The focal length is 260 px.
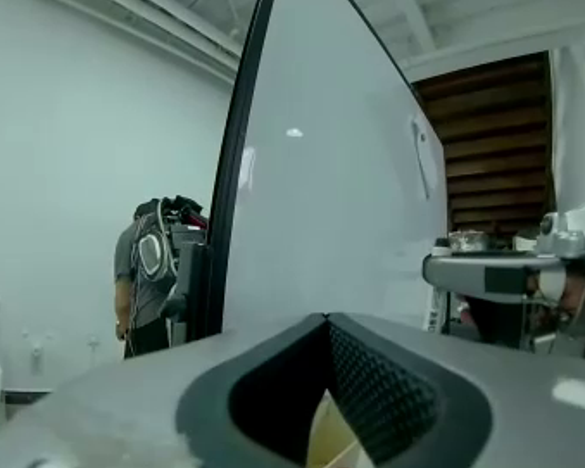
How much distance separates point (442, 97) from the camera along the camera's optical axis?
2.03m

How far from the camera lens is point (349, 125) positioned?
0.43m

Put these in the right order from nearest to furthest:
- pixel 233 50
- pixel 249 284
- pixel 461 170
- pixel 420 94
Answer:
pixel 249 284 → pixel 233 50 → pixel 420 94 → pixel 461 170

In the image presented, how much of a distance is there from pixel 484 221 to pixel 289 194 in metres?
3.28

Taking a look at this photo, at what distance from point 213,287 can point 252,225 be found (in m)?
0.08

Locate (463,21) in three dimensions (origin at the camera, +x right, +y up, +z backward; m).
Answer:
(1.299, 1.556, -1.303)

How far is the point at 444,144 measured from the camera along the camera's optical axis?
2404mm

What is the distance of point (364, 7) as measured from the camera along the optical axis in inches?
54.50

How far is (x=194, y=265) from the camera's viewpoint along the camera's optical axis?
0.23m

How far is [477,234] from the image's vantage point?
221.8 centimetres

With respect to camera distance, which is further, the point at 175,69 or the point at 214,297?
the point at 175,69

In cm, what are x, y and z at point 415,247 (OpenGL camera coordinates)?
(35.2, -4.9, -71.5)

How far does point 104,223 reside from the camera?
5.139 feet

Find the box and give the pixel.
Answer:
[335,455]

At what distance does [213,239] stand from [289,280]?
118 millimetres

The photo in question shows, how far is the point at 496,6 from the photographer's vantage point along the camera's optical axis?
107.8cm

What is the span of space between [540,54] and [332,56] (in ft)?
7.90
